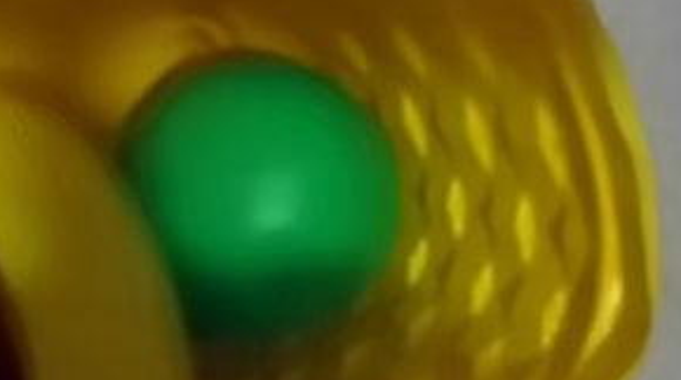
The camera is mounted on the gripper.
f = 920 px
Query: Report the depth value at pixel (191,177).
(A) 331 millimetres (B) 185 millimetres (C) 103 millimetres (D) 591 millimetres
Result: B
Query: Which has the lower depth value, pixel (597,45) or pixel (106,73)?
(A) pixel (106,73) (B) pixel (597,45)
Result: B
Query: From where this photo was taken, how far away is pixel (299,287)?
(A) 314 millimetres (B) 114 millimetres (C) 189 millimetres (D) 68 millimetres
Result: C
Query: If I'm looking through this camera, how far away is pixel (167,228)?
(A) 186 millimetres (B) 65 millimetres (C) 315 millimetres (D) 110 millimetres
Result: A
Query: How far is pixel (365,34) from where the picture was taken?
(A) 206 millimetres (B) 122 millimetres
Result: A
